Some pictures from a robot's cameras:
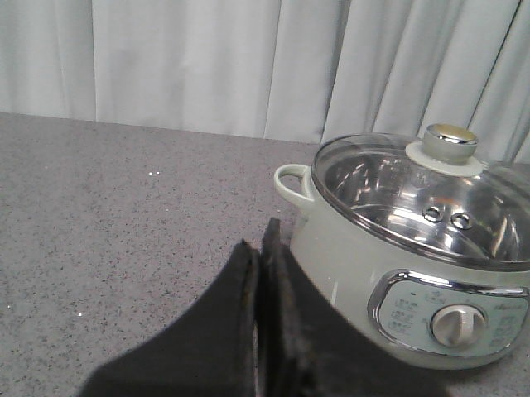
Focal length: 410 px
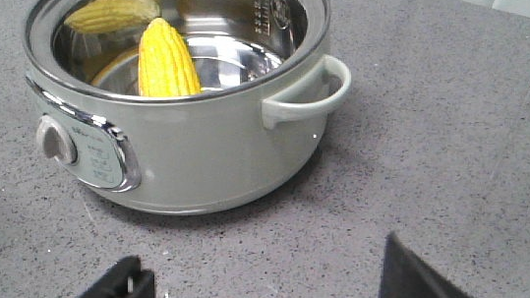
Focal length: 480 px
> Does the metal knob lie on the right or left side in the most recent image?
left
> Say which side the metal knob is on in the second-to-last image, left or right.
right
